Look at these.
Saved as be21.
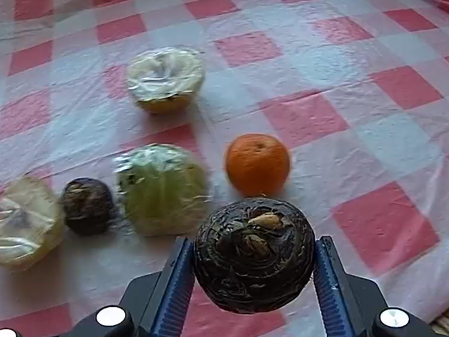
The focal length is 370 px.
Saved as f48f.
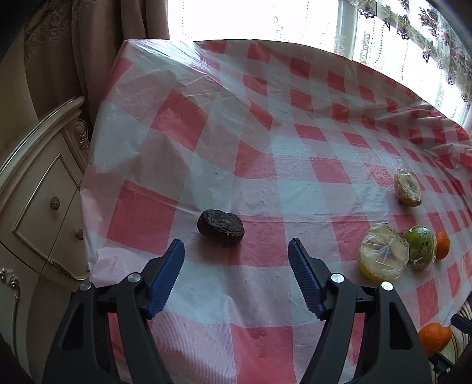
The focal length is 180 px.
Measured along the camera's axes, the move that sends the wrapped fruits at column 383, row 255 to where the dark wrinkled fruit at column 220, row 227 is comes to 151 mm to the left, 30 mm up and 23 mm forward.
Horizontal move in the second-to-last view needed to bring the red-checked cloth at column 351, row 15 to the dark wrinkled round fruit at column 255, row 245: left.
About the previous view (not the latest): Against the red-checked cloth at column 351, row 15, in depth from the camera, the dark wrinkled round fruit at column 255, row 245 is closer.
